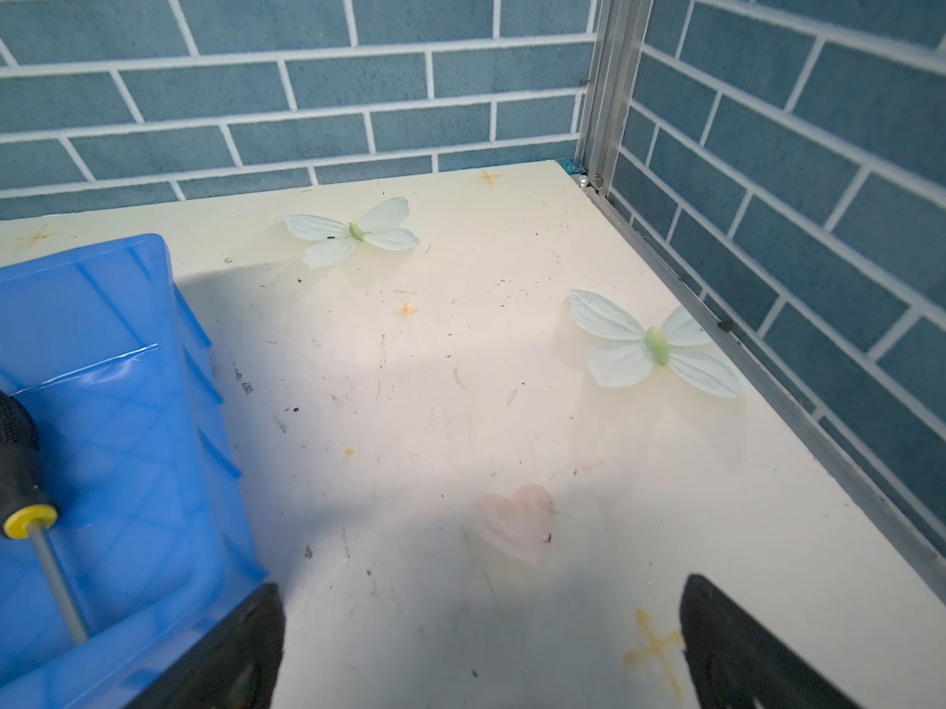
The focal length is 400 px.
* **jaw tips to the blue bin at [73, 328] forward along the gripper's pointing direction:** 13 centimetres.
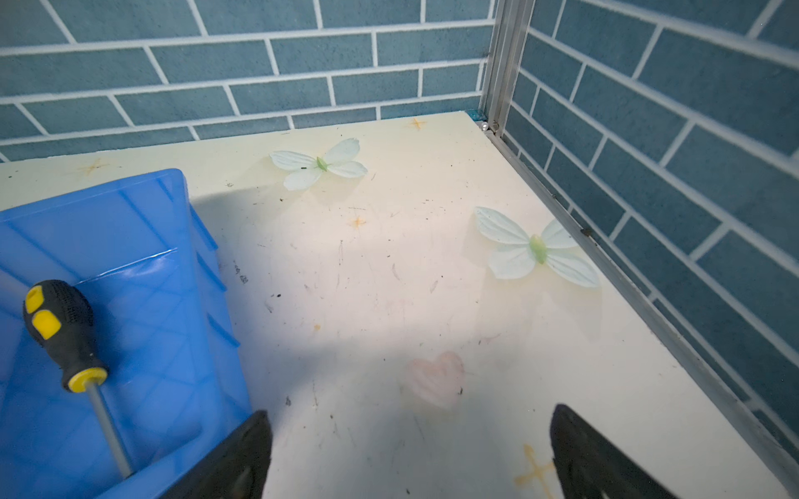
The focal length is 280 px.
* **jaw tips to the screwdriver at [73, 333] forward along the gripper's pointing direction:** 7 centimetres.
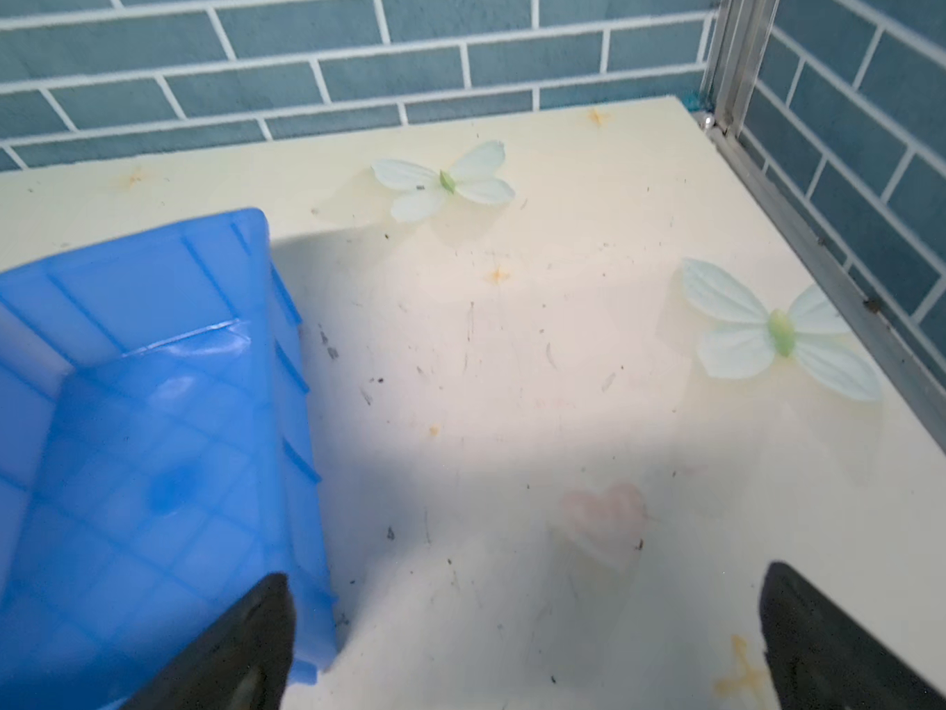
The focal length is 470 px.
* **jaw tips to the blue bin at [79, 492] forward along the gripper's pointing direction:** 9 centimetres.
